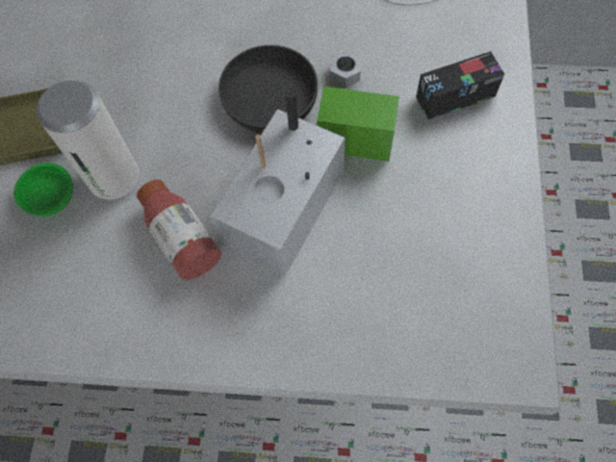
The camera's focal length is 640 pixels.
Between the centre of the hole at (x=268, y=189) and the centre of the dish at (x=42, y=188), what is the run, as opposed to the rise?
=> 0.23 m
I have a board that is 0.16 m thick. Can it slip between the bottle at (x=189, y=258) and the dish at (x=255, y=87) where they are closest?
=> nope
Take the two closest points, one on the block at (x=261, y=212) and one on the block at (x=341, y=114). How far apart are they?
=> 0.01 m
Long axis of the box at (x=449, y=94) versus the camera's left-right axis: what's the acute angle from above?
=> 20 deg
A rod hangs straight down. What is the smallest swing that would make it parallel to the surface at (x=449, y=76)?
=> 90 deg
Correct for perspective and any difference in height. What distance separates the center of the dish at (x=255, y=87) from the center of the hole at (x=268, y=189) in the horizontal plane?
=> 0.15 m
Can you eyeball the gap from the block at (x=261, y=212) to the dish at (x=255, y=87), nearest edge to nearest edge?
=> 0.01 m
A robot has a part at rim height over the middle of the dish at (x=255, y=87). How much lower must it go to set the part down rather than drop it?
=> 0.02 m
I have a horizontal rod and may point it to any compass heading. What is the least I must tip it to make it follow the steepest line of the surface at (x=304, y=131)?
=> 0 deg
